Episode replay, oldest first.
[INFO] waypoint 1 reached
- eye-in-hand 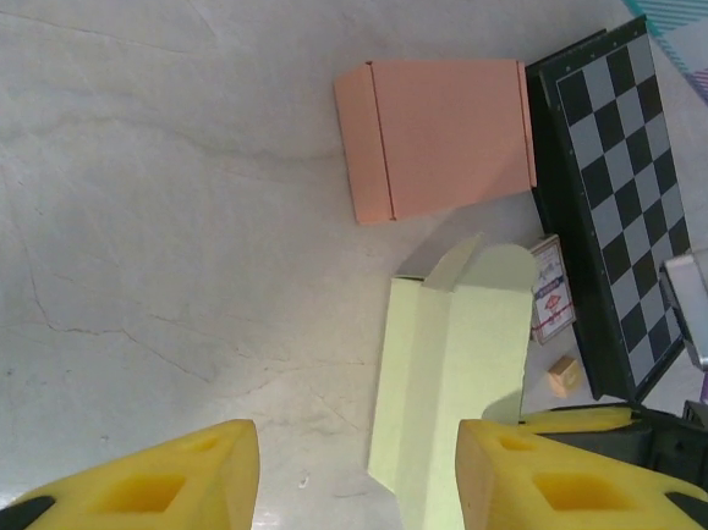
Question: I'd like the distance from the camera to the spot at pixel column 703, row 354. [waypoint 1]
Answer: About 16.4 cm.

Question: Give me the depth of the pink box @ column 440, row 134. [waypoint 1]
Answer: About 33.3 cm.

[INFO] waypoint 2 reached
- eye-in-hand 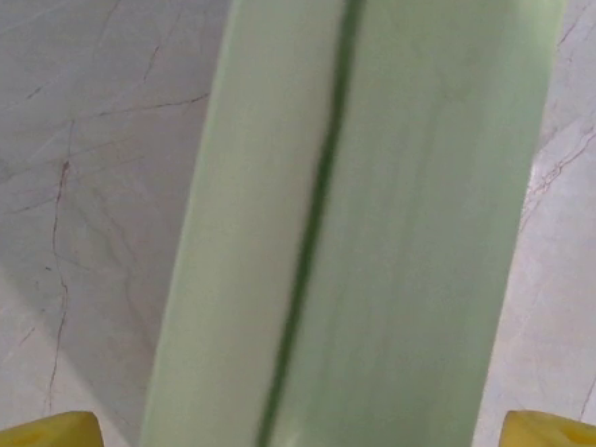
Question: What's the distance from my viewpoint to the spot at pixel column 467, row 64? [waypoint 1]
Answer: About 34.3 cm.

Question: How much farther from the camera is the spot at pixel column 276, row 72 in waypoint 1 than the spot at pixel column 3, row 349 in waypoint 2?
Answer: 15.5 cm.

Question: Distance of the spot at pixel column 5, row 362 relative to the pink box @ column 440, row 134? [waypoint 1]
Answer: About 29.0 cm.

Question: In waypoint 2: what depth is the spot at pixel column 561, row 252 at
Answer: About 17.7 cm.

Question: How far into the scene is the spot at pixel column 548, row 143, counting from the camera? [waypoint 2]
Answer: About 17.6 cm.

